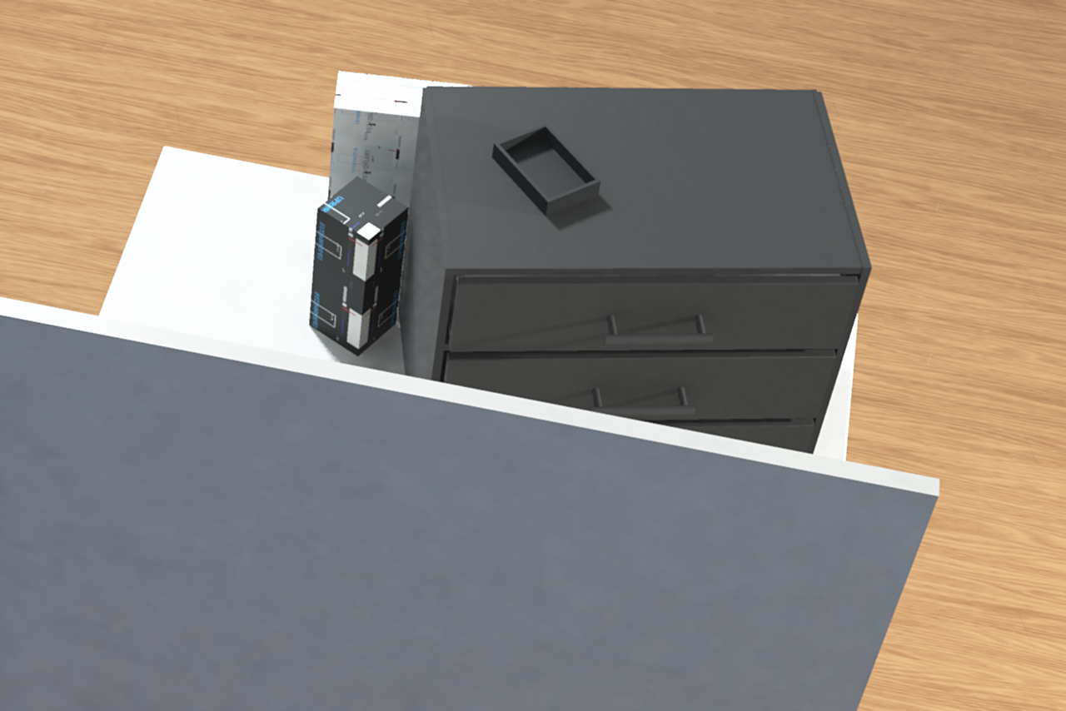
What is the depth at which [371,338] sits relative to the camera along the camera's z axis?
2.82 metres

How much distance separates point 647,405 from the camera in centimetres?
261.9

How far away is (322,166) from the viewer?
412.2 cm

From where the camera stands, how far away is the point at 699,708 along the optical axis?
7.962 ft

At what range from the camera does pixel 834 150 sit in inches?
103.46

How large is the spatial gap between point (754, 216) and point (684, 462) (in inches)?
18.26

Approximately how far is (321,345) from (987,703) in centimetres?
126.0

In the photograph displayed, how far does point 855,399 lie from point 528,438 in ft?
5.94

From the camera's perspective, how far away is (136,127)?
4132mm

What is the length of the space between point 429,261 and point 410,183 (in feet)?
0.97

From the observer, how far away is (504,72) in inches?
170.80

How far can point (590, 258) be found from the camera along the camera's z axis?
247.4cm

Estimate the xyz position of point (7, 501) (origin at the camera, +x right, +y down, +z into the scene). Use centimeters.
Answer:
(-50.9, 14.2, 235.4)

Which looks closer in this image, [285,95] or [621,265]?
[621,265]

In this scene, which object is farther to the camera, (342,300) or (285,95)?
(285,95)

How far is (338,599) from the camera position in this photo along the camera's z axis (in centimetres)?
238.6

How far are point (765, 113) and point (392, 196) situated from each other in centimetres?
47.5

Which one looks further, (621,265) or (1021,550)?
(1021,550)

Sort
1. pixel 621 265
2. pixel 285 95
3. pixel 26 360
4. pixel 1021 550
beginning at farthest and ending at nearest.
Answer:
pixel 285 95 → pixel 1021 550 → pixel 621 265 → pixel 26 360

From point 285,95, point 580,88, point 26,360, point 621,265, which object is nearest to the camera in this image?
point 26,360

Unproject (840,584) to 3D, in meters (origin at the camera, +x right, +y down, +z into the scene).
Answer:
(0.285, 0.213, 2.252)

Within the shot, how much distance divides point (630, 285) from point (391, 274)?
399 millimetres

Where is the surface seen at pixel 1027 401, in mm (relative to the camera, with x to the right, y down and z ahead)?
(802, 75, 3945)
